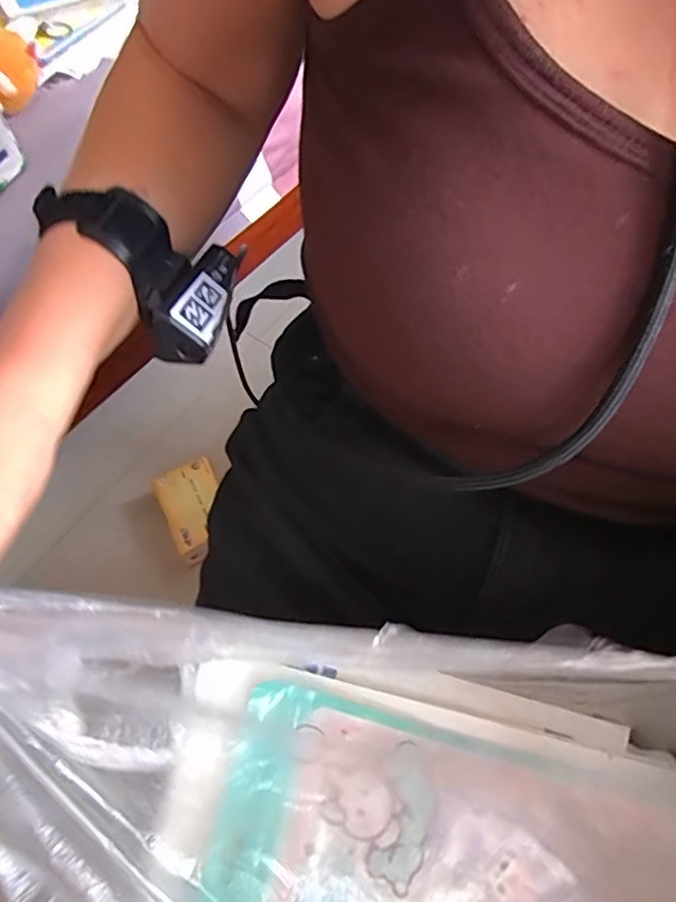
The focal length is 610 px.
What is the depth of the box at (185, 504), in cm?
92.2
